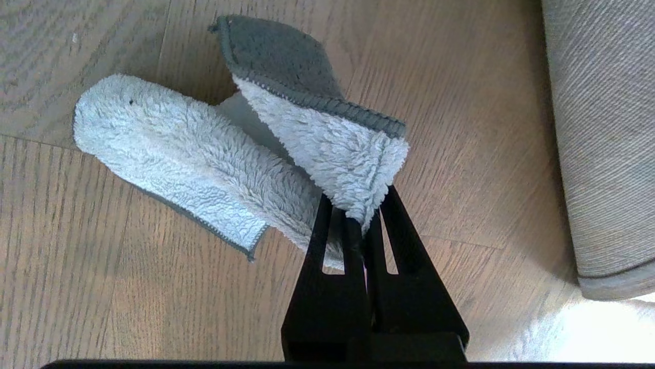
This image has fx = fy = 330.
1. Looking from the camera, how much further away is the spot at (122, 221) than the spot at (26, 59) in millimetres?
~46 millimetres
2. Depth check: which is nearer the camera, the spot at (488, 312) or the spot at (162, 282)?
the spot at (162, 282)
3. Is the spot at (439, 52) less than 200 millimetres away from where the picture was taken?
no
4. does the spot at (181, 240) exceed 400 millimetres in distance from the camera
no
